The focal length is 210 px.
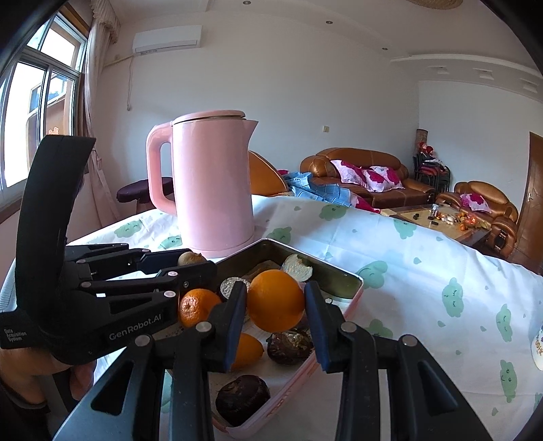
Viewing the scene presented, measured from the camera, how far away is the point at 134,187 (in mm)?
1641

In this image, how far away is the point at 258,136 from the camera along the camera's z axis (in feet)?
7.617

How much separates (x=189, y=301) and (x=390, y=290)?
25.4 centimetres

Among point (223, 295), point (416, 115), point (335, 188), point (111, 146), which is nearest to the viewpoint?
point (223, 295)

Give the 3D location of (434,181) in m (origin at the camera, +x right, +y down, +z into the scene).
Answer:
(2.839, -0.922, 2.797)

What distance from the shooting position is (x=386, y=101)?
272.0 centimetres

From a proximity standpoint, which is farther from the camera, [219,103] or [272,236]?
[219,103]

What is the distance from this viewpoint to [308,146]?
2.597m

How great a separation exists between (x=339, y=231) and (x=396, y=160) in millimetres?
3520

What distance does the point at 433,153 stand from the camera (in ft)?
9.982

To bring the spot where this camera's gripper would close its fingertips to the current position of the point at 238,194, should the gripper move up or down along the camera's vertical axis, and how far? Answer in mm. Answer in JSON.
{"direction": "up", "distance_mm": 97}

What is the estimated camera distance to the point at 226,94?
197.9 centimetres

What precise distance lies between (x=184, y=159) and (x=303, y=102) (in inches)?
104.89

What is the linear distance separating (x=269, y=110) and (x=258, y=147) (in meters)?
0.501

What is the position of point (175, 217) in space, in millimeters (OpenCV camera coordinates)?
(-221, -36, 434)

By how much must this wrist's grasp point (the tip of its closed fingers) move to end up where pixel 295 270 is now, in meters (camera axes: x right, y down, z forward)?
(0.023, 0.006, 0.108)

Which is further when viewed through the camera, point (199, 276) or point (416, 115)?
point (416, 115)

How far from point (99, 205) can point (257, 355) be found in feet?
7.775

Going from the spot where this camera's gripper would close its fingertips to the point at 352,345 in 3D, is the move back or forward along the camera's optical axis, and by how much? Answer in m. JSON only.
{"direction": "back", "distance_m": 0.063}

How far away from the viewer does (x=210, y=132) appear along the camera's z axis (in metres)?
0.257

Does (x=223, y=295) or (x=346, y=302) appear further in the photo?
(x=346, y=302)

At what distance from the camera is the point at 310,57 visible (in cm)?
206.6

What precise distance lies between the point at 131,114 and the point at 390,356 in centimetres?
266.0

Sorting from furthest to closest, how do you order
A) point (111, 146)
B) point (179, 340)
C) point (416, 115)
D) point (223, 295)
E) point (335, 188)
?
point (416, 115)
point (111, 146)
point (335, 188)
point (223, 295)
point (179, 340)

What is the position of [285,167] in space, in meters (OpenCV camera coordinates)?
(0.147, -0.854, 2.605)

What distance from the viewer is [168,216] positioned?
0.429 m

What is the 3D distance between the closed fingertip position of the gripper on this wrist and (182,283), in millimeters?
66
